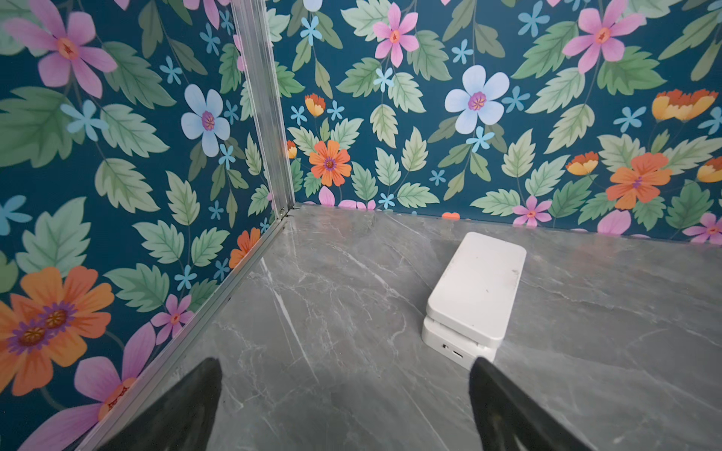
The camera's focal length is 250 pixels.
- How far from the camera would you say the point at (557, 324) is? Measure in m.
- 0.277 meters
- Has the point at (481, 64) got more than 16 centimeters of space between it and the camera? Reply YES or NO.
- YES
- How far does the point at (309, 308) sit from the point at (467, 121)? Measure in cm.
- 36.5 centimeters
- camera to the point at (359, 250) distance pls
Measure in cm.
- 39.8 centimeters
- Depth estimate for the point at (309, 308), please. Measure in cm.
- 31.0 centimeters
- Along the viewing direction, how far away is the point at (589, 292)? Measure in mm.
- 308 millimeters
